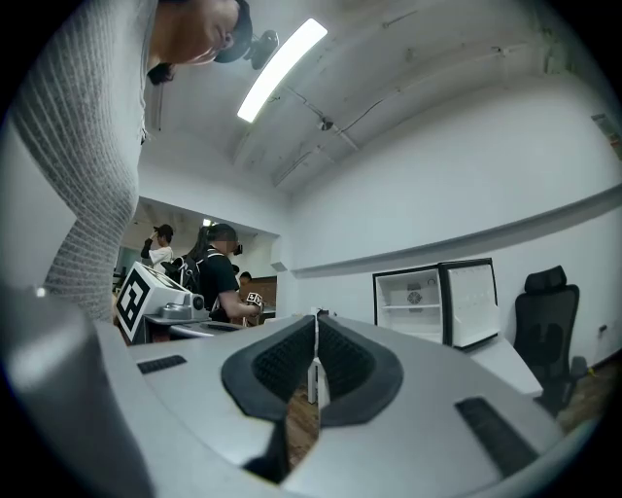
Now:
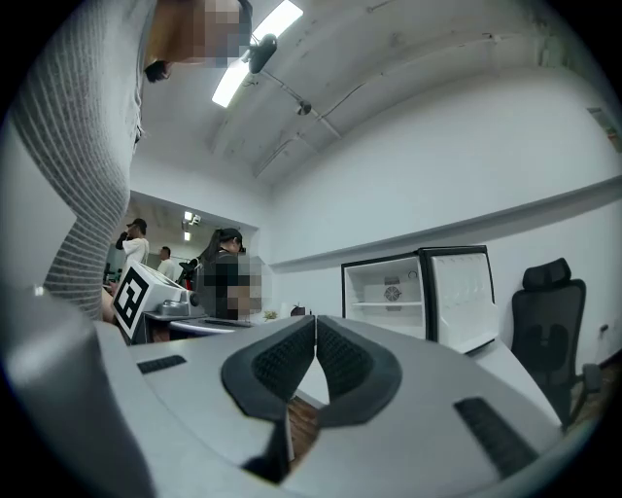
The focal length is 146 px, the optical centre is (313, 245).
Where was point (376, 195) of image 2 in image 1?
[395, 207]
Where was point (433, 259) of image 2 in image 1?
[449, 271]
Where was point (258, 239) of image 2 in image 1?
[279, 246]
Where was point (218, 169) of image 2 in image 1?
[239, 179]
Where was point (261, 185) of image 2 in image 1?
[280, 194]
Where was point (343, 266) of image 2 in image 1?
[374, 275]
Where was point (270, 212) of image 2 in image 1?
[290, 220]
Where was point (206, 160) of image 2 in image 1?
[228, 170]
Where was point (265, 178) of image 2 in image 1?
[284, 187]
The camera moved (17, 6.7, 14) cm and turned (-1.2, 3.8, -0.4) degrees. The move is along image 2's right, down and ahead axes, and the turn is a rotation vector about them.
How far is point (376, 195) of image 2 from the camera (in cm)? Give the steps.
Match in image 1: (395, 207)
Lens distortion: too large to triangulate
Estimated depth: about 131.4 cm
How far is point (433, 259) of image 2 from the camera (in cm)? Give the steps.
Match in image 1: (449, 271)
Lens distortion: too large to triangulate
Estimated depth: about 47.6 cm
